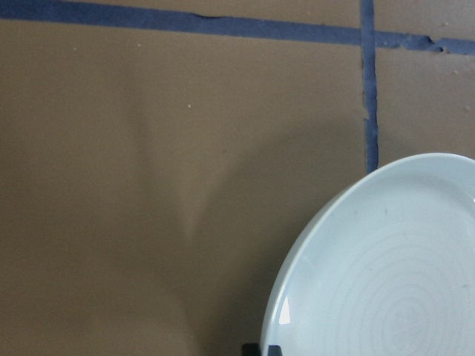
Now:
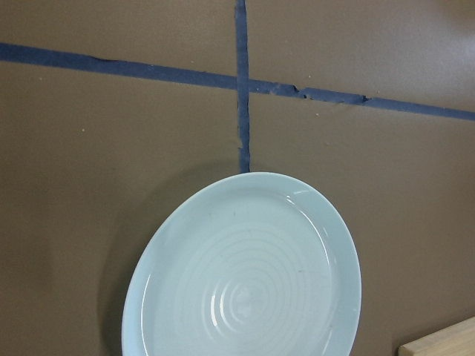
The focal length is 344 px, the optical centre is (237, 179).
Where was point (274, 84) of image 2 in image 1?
[404, 35]
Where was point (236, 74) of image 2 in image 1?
[359, 25]
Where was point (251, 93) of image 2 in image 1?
[377, 49]
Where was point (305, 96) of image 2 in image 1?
[441, 49]
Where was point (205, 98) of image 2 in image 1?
[325, 58]
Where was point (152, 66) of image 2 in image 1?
[262, 21]
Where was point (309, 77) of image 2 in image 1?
[445, 24]
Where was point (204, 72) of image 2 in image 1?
[322, 25]
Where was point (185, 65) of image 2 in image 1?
[300, 18]
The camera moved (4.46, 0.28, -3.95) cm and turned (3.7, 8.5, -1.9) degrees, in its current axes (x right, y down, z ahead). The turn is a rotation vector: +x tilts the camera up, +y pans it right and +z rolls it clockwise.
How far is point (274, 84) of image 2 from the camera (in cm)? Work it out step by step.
In image 1: (404, 35)
Lens distortion: small
Corrected for the turn = (404, 35) rotated by (-3.7, -8.5, 1.9) degrees = (346, 72)
Disparity in x = 346 - 274 = 72 px
Pixels from centre = 346 - 237 = 109 px
Depth = (focal length × move right - pixels from centre × move ahead) / disparity = (344 × 4.46 - 109 × (-3.95)) / 72 = (1534.24 - (-430.55)) / 72 = 1964.79 / 72 = 27.3 cm
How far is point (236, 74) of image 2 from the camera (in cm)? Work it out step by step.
In image 1: (359, 25)
Lens distortion: small
Corrected for the turn = (359, 25) rotated by (-3.7, -8.5, 1.9) degrees = (306, 60)
Disparity in x = 306 - 236 = 70 px
Pixels from centre = 306 - 237 = 69 px
Depth = (focal length × move right - pixels from centre × move ahead) / disparity = (344 × 4.46 - 69 × (-3.95)) / 70 = (1534.24 - (-272.55)) / 70 = 1806.79 / 70 = 25.8 cm
